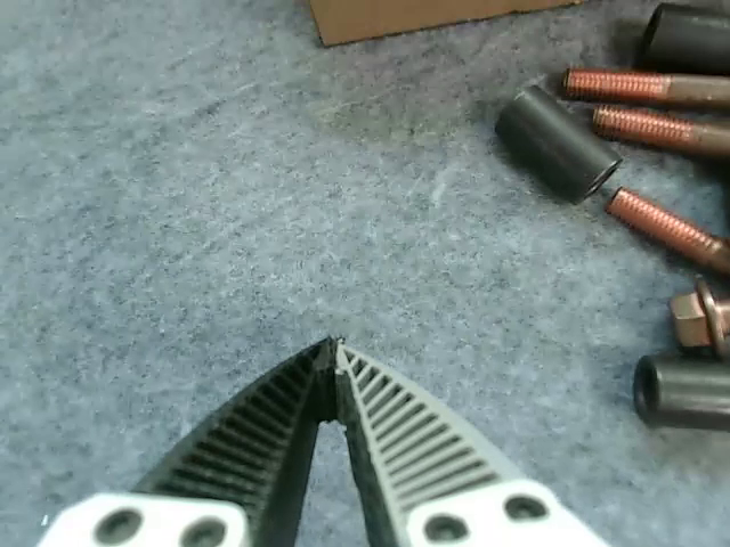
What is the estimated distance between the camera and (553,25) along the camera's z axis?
170mm

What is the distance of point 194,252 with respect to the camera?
0.555ft

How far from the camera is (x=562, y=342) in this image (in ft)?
0.474

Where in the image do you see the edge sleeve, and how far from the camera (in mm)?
[556,145], 146 mm

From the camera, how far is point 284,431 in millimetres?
97

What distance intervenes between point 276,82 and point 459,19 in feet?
0.215

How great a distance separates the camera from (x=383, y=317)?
154 mm

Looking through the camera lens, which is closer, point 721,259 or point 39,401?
point 721,259

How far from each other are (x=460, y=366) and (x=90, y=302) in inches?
4.78

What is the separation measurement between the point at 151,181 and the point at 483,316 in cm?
12.1

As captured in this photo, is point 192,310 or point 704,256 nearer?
point 704,256

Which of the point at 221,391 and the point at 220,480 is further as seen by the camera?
the point at 221,391

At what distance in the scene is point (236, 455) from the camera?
9.0 cm

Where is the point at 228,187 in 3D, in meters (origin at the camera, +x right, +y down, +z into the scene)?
(-0.046, -0.029, 0.173)

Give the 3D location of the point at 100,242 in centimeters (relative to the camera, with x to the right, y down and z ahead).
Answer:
(-9.0, -1.1, 17.6)

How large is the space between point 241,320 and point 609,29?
15.1cm

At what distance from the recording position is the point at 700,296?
0.130m

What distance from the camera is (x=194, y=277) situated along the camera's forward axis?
16.7 centimetres
